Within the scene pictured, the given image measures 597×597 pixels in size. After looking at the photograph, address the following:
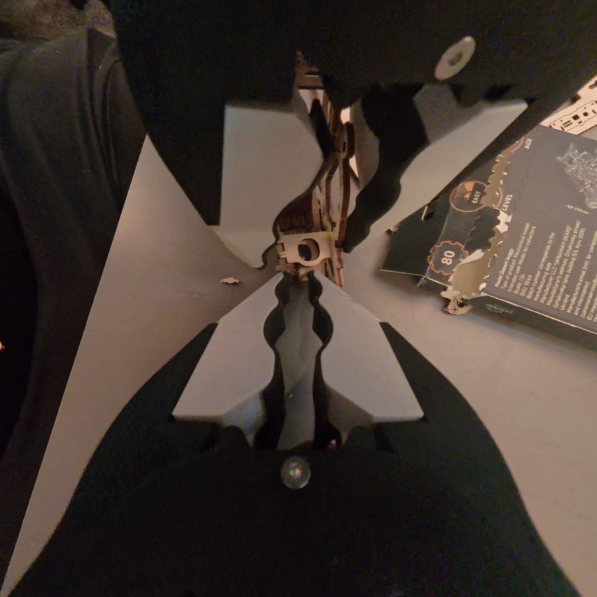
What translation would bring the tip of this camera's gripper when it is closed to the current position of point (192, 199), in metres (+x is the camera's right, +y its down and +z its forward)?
(-0.028, -0.011, -0.088)

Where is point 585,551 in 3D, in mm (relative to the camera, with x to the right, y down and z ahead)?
(143, 126, 125)

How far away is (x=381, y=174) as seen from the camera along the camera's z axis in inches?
3.55

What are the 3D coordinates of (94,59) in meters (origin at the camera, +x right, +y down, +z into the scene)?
(-0.170, -0.199, 0.208)

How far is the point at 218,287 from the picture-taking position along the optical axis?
0.164 metres

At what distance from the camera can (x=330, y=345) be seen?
0.084 meters

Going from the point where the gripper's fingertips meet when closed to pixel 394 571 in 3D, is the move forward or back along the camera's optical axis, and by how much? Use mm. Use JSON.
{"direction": "back", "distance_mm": 114}

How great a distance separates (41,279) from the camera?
17.6 cm

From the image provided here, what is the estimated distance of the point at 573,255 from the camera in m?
0.119

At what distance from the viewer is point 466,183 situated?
0.130 m

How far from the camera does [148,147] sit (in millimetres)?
182

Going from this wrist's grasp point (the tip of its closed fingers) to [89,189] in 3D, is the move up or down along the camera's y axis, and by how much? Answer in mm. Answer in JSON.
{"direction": "up", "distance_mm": 66}

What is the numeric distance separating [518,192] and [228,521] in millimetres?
173

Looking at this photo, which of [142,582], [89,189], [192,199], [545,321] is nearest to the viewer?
[142,582]

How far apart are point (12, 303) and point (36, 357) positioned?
39mm

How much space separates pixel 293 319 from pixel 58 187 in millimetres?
200

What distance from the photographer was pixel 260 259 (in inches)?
4.41

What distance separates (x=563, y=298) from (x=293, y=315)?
5.28 inches

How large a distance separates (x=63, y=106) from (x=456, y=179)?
0.922ft

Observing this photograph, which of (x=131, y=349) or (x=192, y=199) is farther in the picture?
(x=131, y=349)

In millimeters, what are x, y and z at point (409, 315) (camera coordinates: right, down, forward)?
(66, 10, 150)

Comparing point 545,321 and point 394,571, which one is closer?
point 394,571

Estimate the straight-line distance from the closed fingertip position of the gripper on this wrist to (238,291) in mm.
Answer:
42

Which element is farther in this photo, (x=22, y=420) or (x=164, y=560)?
(x=22, y=420)

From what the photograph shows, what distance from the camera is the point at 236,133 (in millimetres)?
49

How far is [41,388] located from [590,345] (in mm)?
325

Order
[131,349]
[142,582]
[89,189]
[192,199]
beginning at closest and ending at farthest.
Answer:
[142,582] < [192,199] < [131,349] < [89,189]
